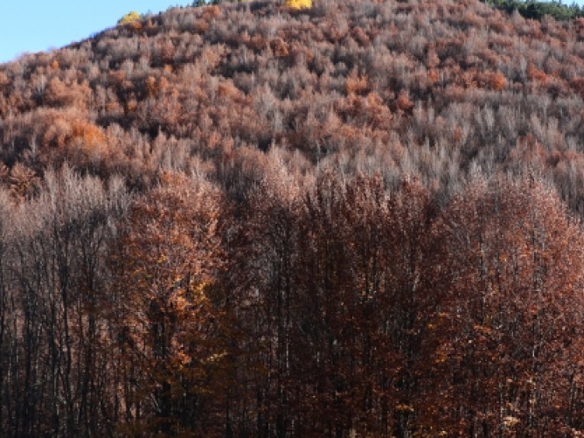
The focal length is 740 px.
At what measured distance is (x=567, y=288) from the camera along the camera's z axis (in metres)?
27.4

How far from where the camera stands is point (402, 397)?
2952 cm

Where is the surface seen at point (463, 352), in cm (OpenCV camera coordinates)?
(665, 518, 2795)

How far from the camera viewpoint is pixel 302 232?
110ft

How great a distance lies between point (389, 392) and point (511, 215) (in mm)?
8787

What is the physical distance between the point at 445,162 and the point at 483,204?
40.8 m

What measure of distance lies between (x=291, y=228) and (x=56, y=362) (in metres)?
15.4

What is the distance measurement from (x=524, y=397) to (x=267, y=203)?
14.2 metres

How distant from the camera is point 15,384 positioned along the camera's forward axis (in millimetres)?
40998

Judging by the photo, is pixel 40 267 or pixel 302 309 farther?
pixel 40 267

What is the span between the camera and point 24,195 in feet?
200

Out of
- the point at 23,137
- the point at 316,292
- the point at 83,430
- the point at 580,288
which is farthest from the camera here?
the point at 23,137

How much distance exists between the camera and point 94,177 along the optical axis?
57917 millimetres

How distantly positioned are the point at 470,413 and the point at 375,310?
5.81 meters

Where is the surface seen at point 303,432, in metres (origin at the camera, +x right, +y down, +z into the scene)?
(0.52, 9.15, 31.21)

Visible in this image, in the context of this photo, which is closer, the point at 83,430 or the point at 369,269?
the point at 369,269

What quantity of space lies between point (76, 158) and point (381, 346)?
4924 cm

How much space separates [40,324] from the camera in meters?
43.2

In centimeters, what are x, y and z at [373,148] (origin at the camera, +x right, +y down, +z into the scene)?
(861, -737, 7718)

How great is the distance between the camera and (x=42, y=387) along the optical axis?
1553 inches

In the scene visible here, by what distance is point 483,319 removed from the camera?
27.9 meters

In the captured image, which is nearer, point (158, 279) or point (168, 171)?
point (158, 279)

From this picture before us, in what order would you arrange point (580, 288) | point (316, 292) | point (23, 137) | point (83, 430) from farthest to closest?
point (23, 137) > point (83, 430) > point (316, 292) > point (580, 288)
